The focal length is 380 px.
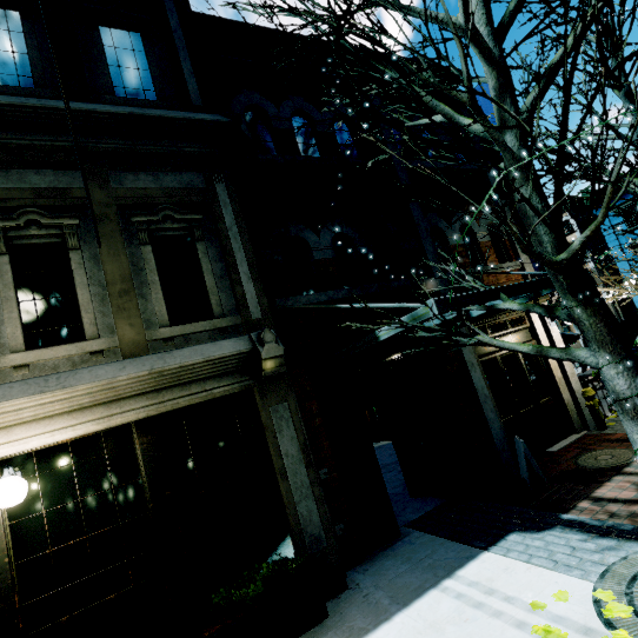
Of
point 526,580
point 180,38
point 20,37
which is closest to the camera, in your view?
point 526,580

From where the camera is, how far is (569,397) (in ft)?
28.3

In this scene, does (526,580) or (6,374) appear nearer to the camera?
(526,580)

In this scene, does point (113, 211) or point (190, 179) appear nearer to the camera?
point (113, 211)

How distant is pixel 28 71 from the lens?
574cm

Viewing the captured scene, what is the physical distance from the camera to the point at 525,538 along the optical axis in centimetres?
480

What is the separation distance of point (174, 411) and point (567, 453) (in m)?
7.60

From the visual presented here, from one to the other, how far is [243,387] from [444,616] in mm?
3550

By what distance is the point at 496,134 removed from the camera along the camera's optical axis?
3508 mm

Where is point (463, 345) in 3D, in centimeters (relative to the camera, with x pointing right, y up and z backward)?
(157, -29, -400)

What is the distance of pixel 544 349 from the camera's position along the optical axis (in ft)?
11.4

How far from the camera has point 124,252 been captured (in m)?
5.26

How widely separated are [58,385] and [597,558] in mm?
6289

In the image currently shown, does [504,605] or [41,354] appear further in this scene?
[41,354]

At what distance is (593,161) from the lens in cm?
292

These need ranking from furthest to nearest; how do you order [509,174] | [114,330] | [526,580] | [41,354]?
[114,330] > [41,354] > [526,580] > [509,174]

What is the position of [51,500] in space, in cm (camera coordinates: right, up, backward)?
(-298, -203, -429)

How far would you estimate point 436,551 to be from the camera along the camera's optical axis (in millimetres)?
5240

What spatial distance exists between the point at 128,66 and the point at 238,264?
3.77 meters

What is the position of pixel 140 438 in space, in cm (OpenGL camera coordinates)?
(-221, -149, -475)

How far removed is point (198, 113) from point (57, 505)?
229 inches

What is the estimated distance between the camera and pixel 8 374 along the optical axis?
14.9 ft

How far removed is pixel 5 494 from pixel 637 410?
19.4ft
